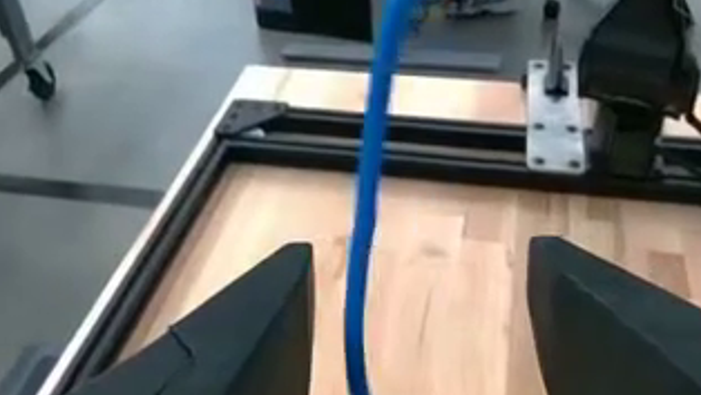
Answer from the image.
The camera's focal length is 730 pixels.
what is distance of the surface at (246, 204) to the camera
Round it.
66 cm
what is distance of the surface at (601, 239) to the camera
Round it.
60 cm
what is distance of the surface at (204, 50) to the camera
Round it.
245 cm
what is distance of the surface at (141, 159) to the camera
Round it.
199 cm
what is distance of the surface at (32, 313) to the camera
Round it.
158 cm
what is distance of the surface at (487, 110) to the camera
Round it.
73 cm
